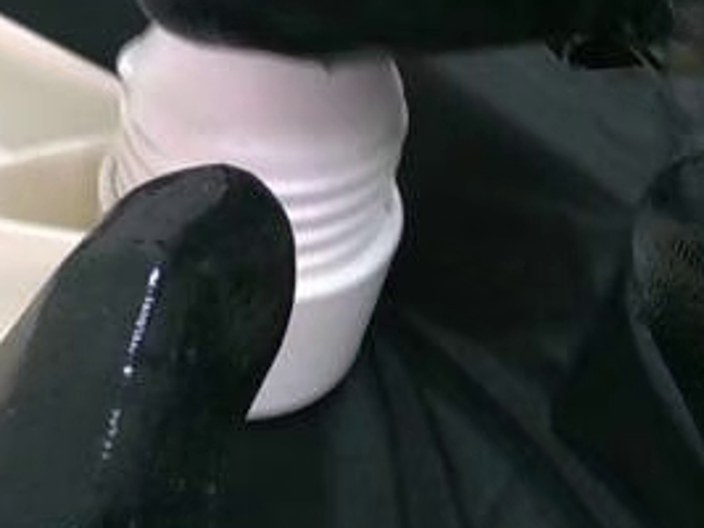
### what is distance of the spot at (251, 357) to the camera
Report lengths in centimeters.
Approx. 9.2 cm.

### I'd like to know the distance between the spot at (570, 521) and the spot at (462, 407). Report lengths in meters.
Approx. 0.029 m.

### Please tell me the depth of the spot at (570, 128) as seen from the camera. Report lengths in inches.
Approx. 11.7 in.

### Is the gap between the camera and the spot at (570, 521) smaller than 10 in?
Yes.

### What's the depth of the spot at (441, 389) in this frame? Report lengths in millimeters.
Approx. 216 mm.

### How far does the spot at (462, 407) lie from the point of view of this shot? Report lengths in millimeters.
Approx. 214 mm.

